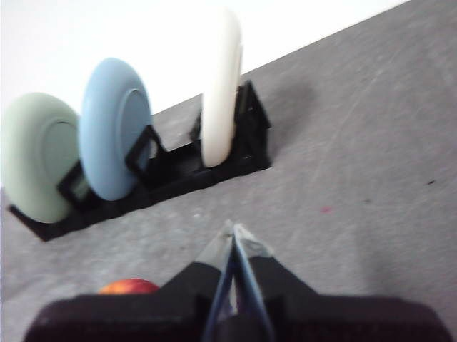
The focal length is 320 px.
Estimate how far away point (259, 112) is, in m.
0.444
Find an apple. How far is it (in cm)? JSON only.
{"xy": [133, 285], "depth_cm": 24.1}
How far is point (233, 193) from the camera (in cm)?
39.4
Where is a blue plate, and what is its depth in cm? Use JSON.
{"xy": [116, 113], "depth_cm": 38.0}
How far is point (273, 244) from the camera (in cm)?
30.0
